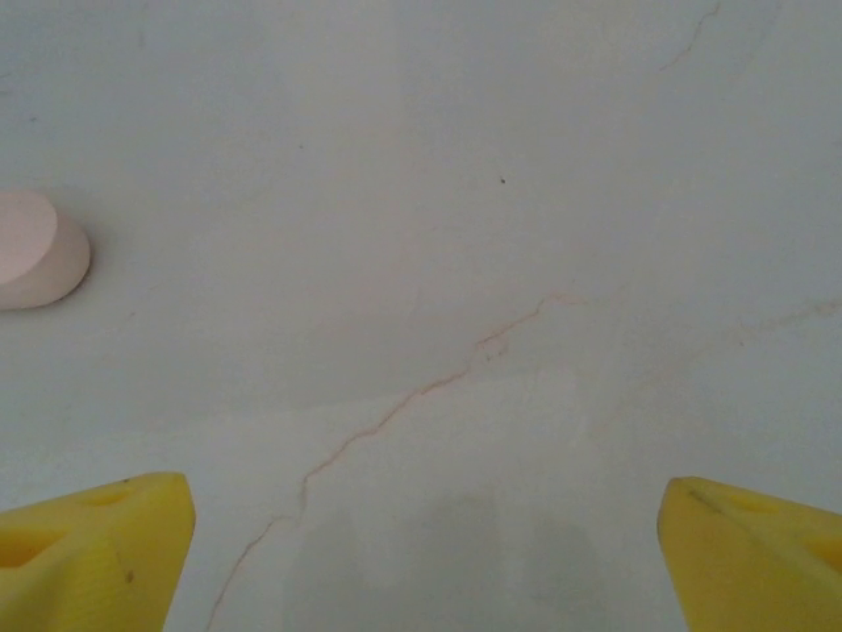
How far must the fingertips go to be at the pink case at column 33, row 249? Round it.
~6 in
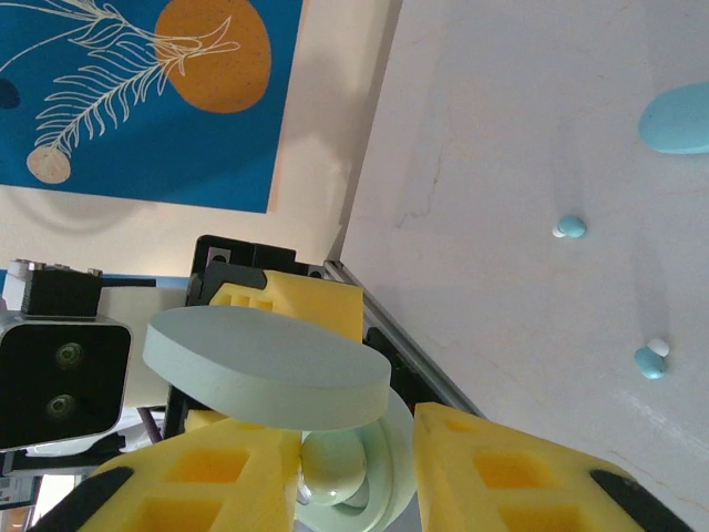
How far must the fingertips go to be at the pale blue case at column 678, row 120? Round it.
~12 in
